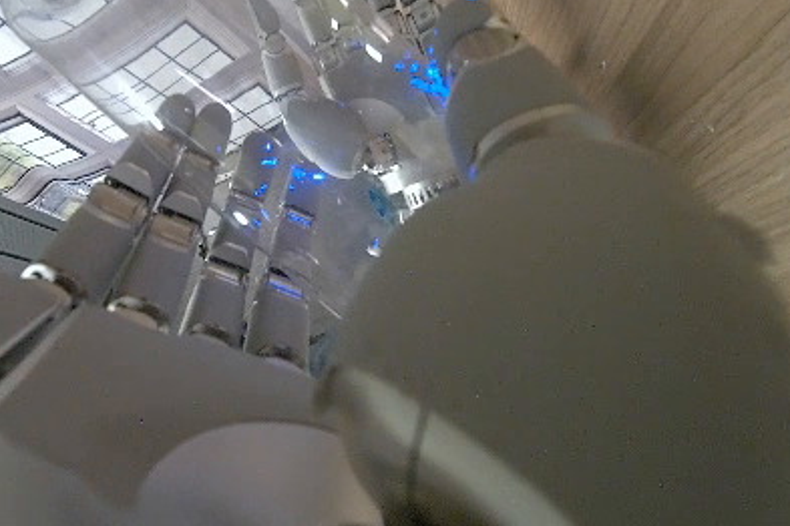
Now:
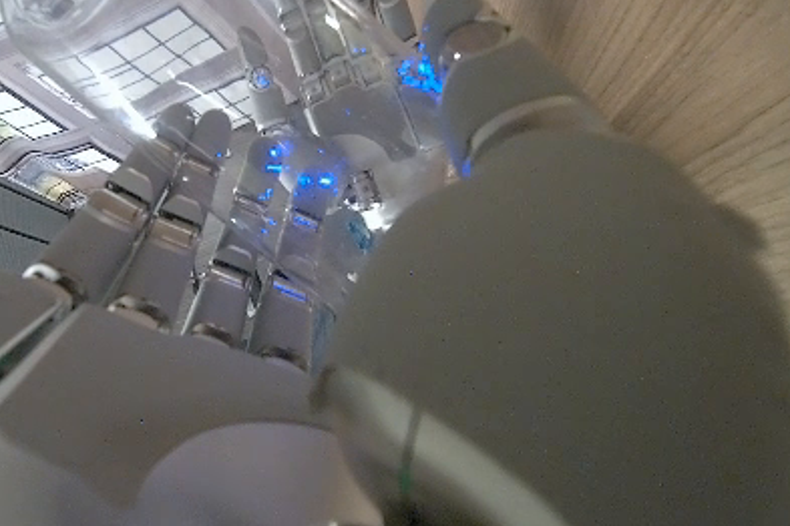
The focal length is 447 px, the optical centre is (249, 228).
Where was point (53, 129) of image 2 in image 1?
[73, 155]
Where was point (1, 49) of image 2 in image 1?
[20, 81]
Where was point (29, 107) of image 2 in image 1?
[49, 135]
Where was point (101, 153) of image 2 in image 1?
hidden
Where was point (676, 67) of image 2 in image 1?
out of view
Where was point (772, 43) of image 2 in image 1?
out of view
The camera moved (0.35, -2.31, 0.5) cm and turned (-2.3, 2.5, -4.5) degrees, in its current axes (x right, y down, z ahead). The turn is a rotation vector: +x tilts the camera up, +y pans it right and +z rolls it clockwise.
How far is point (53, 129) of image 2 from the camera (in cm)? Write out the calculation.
Match in image 1: (73, 155)
Lens distortion: small
With the camera's turn undone = (73, 155) rotated by (2.3, -2.5, 4.5) degrees = (56, 120)
Shift in y = 120 - 129 = -9 px, too small to triangulate
Estimated depth ≈ 92.2 cm
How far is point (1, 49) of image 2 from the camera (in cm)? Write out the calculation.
Match in image 1: (20, 81)
Lens distortion: small, but non-square pixels can throw off triangulation
Estimated depth ≈ 70.5 cm
